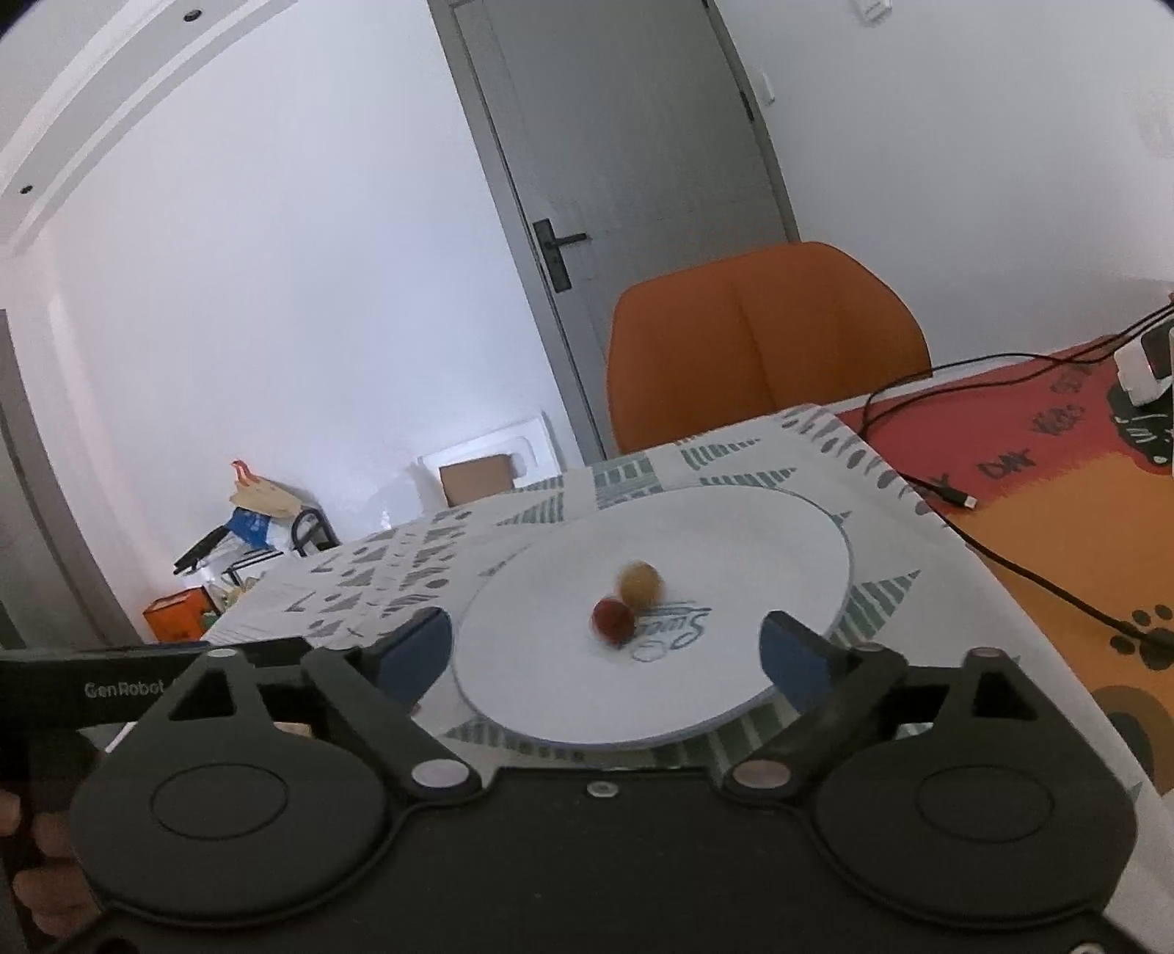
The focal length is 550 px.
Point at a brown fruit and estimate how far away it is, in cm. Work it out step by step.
Position in the image: (642, 588)
Endpoints: (628, 564), (650, 607)
Size in pixels = √((650 - 628)² + (607 - 564)²) = 48 px
Actual size ≈ 2.7 cm
Depth = focal length × actual size / size in pixels = 550 × 2.7 / 48 = 30.9 cm
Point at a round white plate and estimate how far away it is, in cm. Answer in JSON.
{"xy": [735, 555], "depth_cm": 30.9}
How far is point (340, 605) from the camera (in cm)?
44.6
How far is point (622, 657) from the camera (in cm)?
27.6
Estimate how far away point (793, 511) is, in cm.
29.4
